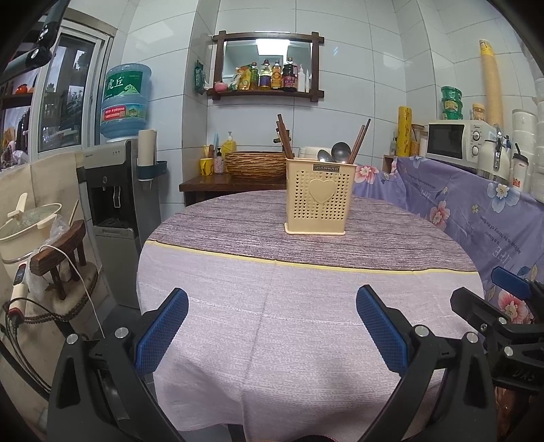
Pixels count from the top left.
measured depth of the surface at (445,175) = 0.714 metres
the utensil holder at (317,199) depth from viewpoint = 0.410 metres
the surface at (131,238) vs the surface at (401,260) nearer camera = The surface at (401,260)
